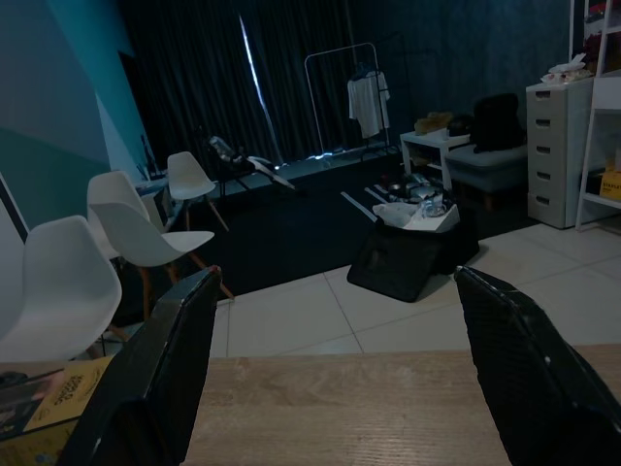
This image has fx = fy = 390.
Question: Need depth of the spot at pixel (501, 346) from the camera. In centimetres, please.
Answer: 8.4

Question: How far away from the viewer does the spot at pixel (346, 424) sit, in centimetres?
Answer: 32.9

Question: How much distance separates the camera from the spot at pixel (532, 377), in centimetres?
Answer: 7.3

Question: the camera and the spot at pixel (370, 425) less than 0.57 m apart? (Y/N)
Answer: Y

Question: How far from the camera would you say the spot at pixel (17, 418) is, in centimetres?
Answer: 33.8

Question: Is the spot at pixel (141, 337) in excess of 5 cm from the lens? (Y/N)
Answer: Y

